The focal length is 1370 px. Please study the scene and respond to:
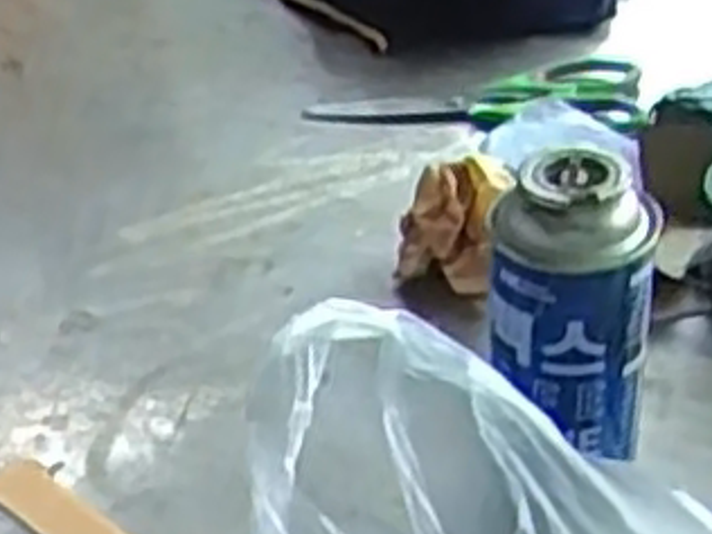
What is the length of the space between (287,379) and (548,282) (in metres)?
0.261

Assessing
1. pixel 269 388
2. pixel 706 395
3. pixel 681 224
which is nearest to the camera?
pixel 269 388

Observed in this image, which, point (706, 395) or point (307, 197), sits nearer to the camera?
point (706, 395)

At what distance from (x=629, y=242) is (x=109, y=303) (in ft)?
1.169

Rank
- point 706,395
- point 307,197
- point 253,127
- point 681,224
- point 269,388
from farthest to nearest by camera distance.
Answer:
point 253,127, point 307,197, point 681,224, point 706,395, point 269,388

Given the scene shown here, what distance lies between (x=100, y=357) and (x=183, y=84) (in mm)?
336

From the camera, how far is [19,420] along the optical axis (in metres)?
0.712

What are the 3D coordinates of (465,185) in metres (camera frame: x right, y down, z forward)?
(0.060, -0.044, 0.759)

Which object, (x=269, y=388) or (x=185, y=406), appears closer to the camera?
(x=269, y=388)

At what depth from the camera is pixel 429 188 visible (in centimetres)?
76.1

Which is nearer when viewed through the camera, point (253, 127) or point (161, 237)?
point (161, 237)

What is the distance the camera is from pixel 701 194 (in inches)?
29.31

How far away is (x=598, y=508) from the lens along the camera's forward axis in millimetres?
373

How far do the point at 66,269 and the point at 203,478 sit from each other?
0.223 m

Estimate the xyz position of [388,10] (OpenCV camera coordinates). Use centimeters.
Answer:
(2.6, -21.0, 113.4)

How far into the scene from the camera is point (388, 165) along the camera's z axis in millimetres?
901

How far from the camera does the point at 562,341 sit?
0.551 m

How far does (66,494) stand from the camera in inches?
25.97

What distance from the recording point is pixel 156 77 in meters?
1.049

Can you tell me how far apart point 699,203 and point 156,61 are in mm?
463

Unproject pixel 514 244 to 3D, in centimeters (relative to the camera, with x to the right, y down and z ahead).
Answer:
(6.3, -0.9, 55.3)

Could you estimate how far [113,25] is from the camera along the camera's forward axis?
1084 millimetres

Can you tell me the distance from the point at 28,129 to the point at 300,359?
0.689m
